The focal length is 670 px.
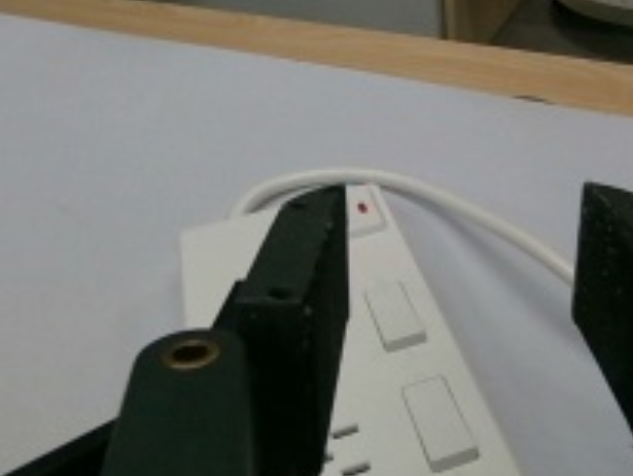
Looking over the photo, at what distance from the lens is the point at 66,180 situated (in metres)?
0.370

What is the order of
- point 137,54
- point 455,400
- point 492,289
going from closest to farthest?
1. point 455,400
2. point 492,289
3. point 137,54

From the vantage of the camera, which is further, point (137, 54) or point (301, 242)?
point (137, 54)

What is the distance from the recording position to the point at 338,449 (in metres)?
0.194

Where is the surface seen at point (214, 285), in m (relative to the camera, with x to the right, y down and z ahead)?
(-0.036, 0.017, 0.254)

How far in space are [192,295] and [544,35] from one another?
1643 millimetres

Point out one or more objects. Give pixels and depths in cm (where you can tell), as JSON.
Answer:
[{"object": "power strip", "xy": [402, 397], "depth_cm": 20.2}, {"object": "white cord", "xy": [480, 217]}]

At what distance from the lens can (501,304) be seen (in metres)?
0.255

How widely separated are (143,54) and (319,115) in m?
0.166

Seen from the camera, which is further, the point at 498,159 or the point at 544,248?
the point at 498,159

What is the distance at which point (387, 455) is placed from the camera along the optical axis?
0.189 m

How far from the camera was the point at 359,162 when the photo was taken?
1.114ft

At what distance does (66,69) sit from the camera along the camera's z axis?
18.89 inches

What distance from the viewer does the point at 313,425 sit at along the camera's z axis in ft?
0.257

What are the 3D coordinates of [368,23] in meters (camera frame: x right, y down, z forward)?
(0.126, -0.508, 1.560)

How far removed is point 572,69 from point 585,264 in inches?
13.83

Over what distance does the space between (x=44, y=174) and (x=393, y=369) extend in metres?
0.249

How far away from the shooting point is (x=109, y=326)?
28.2cm
